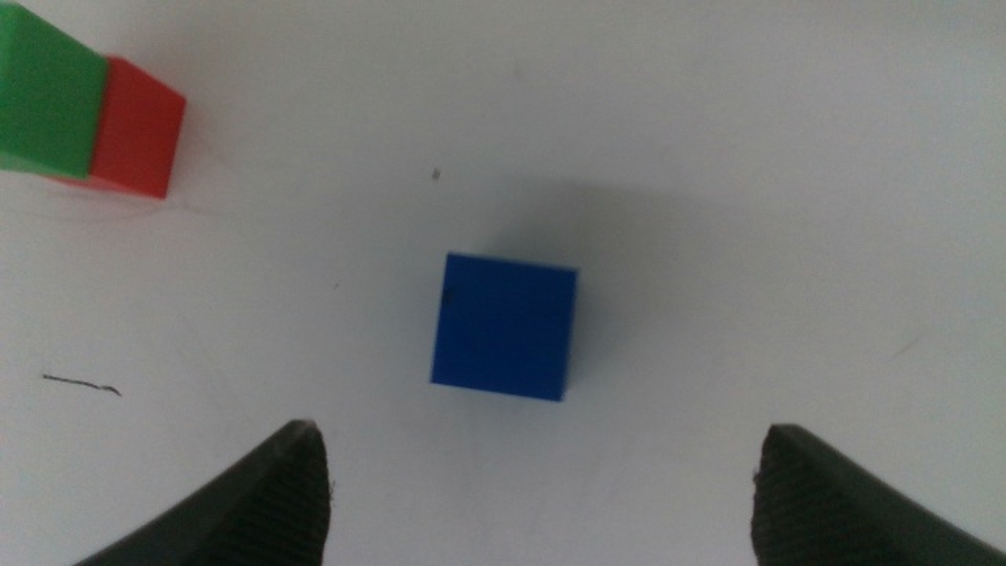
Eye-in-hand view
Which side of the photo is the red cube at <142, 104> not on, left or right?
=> right
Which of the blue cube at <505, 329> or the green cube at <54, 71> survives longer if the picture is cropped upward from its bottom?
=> the green cube
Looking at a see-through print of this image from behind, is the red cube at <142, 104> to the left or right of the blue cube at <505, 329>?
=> right
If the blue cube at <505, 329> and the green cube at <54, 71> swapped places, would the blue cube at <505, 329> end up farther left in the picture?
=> yes
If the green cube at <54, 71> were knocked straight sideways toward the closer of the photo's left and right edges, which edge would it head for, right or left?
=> left
